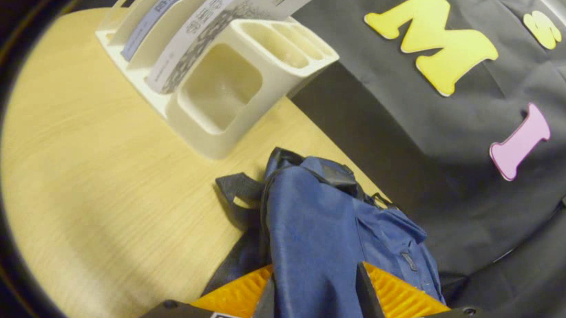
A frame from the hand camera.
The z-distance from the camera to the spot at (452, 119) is 50.0 cm.
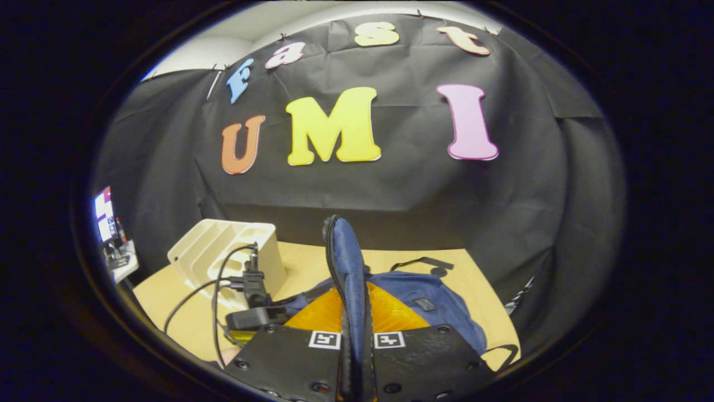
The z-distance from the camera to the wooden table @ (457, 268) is 49.3 cm.
